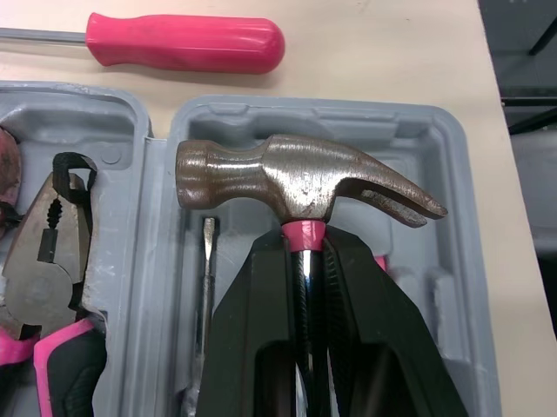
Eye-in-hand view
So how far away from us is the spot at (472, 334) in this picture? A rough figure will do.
125 mm.
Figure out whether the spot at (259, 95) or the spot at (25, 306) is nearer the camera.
The spot at (25, 306).
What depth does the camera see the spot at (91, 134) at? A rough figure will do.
147 mm.
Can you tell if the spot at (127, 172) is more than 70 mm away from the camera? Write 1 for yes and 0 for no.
1
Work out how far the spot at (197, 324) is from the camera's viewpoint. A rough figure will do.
129 mm.
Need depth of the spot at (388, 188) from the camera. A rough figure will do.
95 mm.
